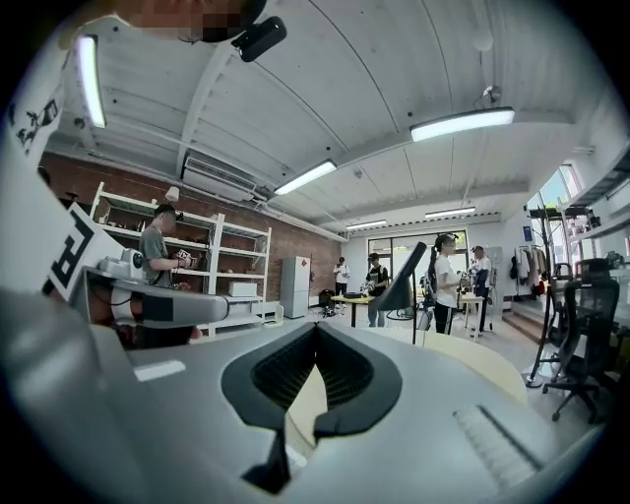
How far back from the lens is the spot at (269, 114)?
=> 123.6 centimetres
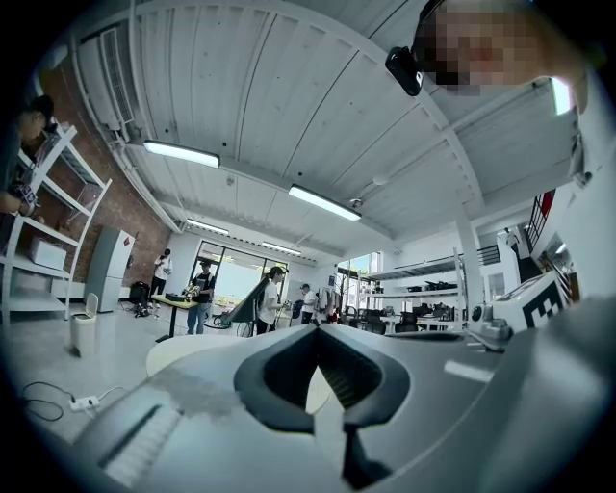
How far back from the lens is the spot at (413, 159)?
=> 130.0 centimetres
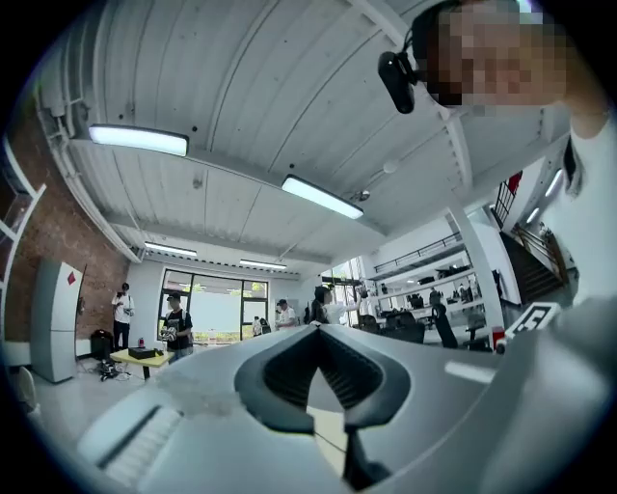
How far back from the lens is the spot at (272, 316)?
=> 414.0 centimetres
